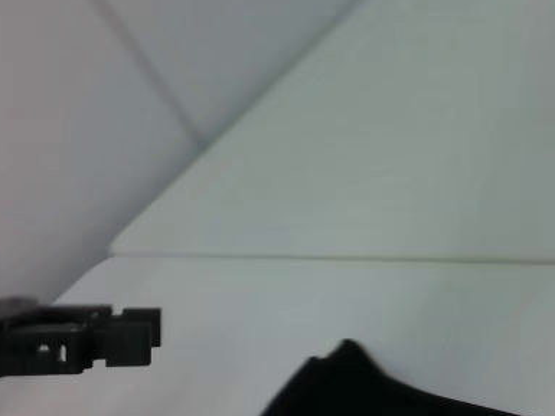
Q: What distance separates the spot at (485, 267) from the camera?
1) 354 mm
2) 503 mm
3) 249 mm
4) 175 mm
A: 2
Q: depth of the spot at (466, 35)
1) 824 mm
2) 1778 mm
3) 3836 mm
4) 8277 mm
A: 1
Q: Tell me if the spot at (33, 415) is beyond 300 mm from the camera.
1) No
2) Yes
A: 2
